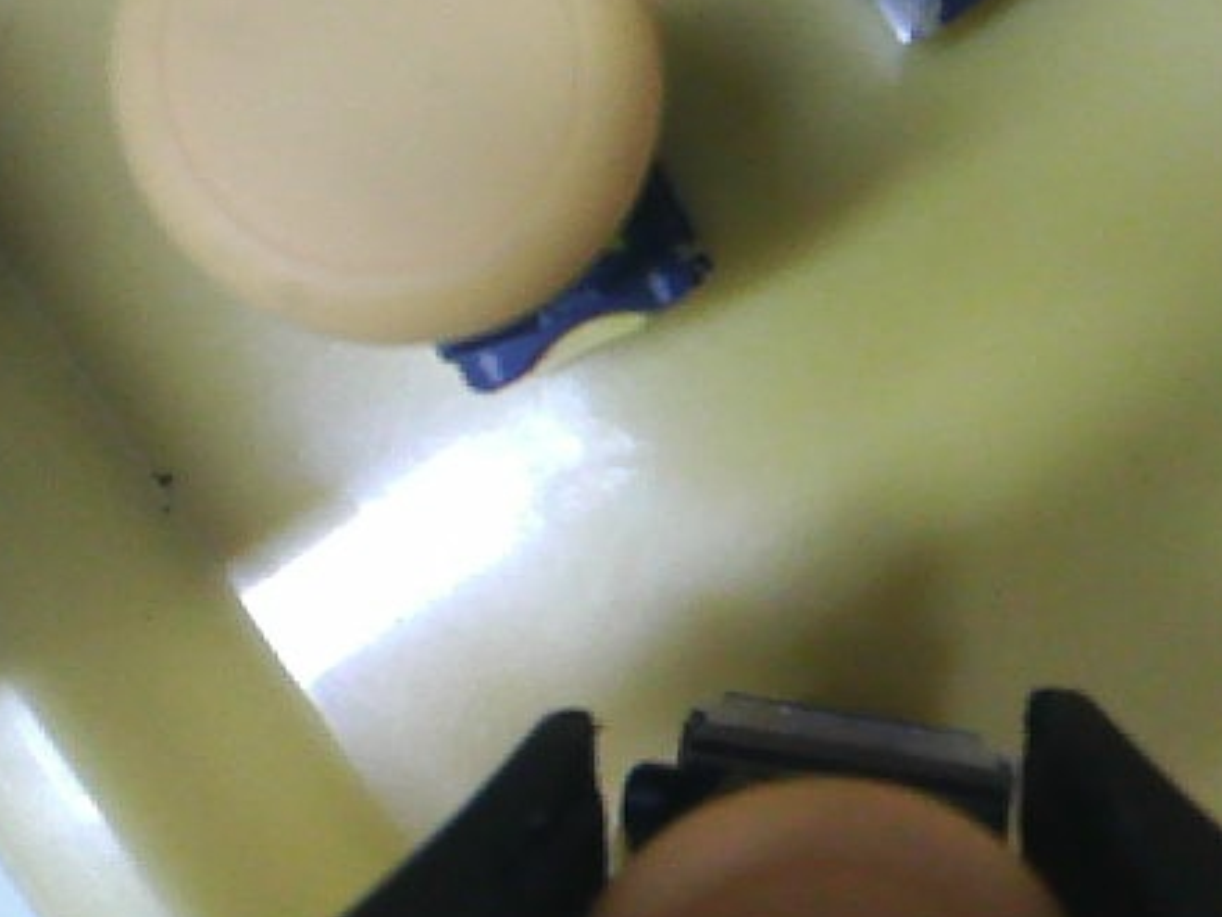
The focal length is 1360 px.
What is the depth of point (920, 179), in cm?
17.6
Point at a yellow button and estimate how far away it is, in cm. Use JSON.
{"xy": [384, 76], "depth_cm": 9.7}
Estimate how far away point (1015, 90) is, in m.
0.176
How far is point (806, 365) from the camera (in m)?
0.176
